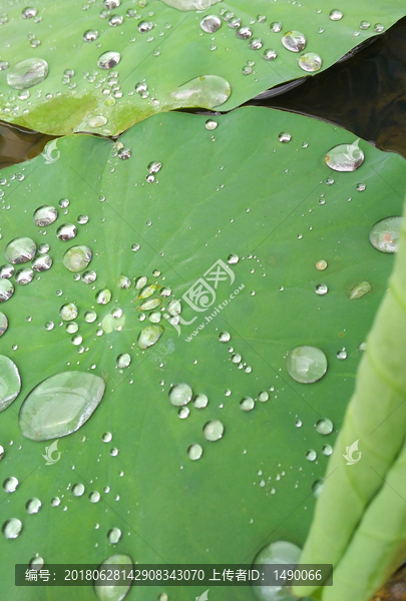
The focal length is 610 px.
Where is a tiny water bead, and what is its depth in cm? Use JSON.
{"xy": [27, 73], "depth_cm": 26.3}
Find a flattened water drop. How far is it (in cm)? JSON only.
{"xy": [60, 405], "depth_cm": 19.4}
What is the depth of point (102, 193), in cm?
22.5
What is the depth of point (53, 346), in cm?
20.3
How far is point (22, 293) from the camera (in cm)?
21.4
